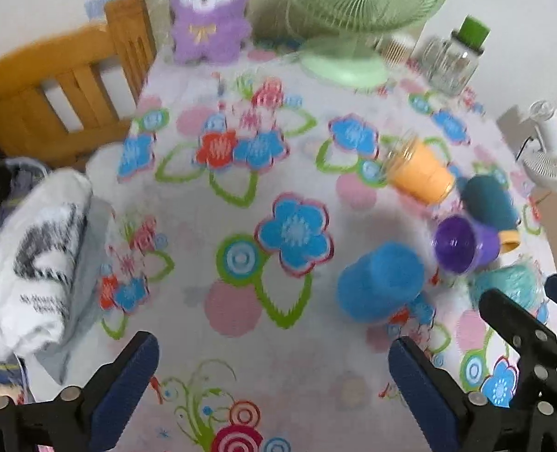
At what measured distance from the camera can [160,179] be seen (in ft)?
1.083

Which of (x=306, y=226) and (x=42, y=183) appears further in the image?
(x=42, y=183)

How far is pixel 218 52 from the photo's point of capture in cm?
42.0

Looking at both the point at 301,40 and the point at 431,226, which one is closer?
the point at 431,226

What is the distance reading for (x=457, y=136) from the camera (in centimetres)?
42.6

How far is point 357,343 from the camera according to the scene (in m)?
0.267

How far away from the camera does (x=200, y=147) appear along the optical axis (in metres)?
0.356

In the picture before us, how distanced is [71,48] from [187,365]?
60.0cm

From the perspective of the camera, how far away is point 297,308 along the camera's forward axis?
10.97 inches

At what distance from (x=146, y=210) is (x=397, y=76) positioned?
514 millimetres

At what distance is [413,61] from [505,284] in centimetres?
53.7

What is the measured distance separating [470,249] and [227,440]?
32.3 centimetres

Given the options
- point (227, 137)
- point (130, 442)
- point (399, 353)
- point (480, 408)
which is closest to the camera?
point (480, 408)

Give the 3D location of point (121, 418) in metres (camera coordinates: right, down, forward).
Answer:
(-0.051, 0.060, 0.065)

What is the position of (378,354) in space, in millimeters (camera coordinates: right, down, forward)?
(106, 132, 263)

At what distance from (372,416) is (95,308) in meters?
0.431

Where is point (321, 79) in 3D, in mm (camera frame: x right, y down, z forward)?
(74, -254, 442)

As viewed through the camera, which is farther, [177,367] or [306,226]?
[306,226]

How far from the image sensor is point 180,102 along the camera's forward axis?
0.392 m

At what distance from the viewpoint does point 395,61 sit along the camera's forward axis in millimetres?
483

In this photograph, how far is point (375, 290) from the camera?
0.216m

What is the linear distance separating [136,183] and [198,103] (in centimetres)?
16.0

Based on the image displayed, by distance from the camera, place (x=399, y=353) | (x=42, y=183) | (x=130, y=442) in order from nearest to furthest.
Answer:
(x=399, y=353), (x=130, y=442), (x=42, y=183)
